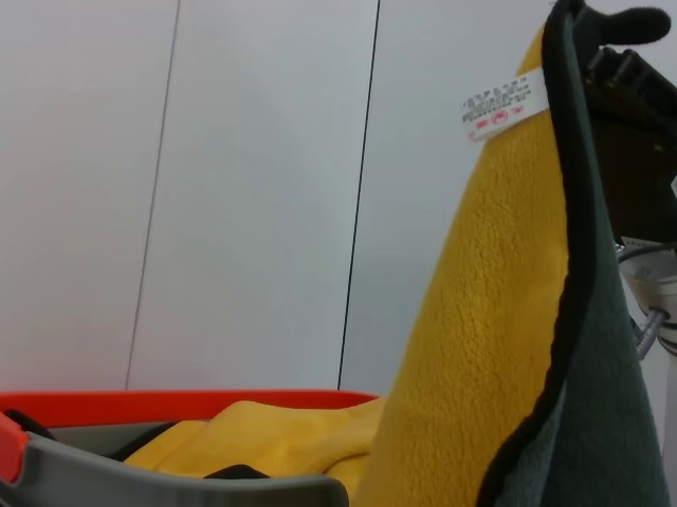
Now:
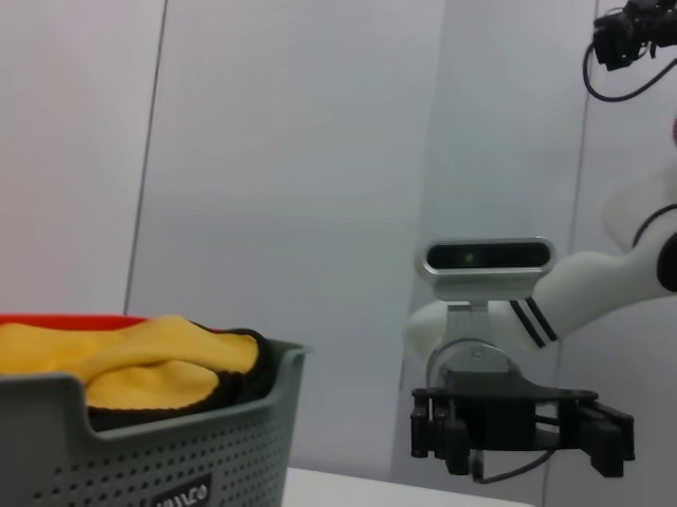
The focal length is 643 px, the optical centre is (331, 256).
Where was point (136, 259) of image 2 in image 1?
[351, 329]
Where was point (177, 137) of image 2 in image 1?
[388, 204]
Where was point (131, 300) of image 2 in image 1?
[347, 372]
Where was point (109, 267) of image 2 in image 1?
[325, 338]
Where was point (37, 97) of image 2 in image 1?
[262, 173]
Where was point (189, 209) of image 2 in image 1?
[403, 276]
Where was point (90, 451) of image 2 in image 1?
out of view
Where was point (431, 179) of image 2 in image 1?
out of view
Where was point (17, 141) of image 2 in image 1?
[244, 216]
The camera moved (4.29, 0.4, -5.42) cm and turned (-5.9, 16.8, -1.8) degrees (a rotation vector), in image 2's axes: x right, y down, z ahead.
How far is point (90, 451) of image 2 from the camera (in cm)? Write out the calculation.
Match in image 1: out of view, so can't triangulate
Depth ≈ 35.0 cm
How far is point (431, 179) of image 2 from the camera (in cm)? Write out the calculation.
Match in image 1: out of view, so can't triangulate
Depth ≈ 91.3 cm
